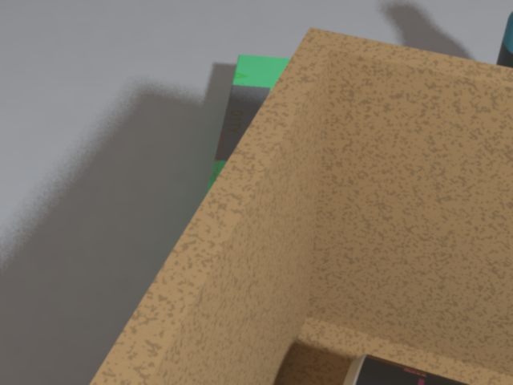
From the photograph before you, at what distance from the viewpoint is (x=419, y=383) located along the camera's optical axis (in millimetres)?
333

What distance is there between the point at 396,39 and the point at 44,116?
0.286m

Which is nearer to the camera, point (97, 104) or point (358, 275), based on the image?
point (358, 275)

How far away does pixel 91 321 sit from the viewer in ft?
1.440

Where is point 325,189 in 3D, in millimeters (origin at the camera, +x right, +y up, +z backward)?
(32, 1, -378)

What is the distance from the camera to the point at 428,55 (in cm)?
32.8

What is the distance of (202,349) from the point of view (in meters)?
0.251

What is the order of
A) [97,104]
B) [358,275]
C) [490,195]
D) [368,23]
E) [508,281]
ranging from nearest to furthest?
[490,195] < [508,281] < [358,275] < [97,104] < [368,23]

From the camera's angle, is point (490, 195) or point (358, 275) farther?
point (358, 275)

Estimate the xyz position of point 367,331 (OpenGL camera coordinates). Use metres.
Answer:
(0.059, -0.074, -0.431)

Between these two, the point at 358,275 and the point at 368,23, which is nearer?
the point at 358,275

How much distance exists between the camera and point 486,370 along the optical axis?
0.417 metres

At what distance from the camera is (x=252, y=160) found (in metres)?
0.276

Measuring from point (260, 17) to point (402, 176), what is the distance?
0.361 metres

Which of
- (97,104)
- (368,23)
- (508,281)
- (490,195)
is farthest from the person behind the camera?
(368,23)

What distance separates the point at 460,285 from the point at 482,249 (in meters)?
0.027

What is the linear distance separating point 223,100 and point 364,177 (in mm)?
247

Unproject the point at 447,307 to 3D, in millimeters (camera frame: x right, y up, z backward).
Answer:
(94, -56, -399)

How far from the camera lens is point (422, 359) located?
421 millimetres

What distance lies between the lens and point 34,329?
1.424ft

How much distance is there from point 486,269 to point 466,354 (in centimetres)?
6.2

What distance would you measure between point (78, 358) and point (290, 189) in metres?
0.170

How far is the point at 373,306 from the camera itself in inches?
16.44
